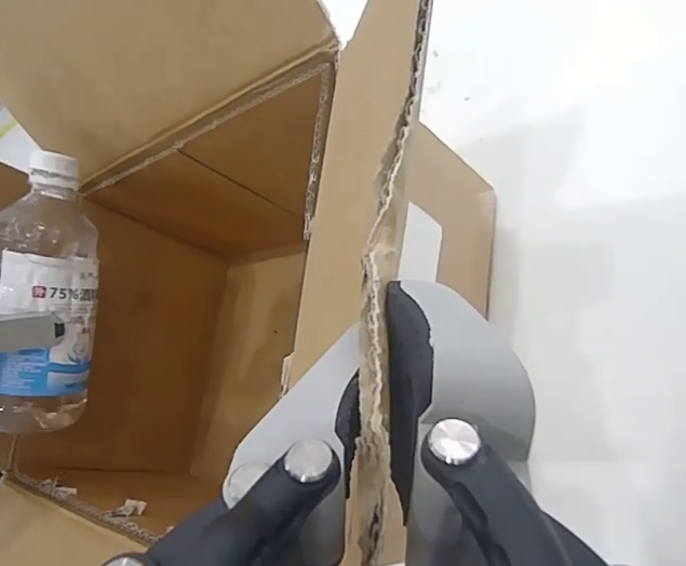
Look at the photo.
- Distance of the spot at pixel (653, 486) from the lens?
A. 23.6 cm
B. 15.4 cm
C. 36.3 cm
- A. 23.6 cm
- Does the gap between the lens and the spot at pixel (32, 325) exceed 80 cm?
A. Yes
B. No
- B. No
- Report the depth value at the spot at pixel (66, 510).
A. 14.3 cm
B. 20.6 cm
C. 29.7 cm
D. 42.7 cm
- C. 29.7 cm
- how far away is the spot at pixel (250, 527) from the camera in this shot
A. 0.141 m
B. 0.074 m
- B. 0.074 m
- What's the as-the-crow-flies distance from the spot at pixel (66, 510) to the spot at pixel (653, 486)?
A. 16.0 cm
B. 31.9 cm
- B. 31.9 cm
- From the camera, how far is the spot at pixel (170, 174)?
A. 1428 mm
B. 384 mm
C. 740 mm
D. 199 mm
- B. 384 mm
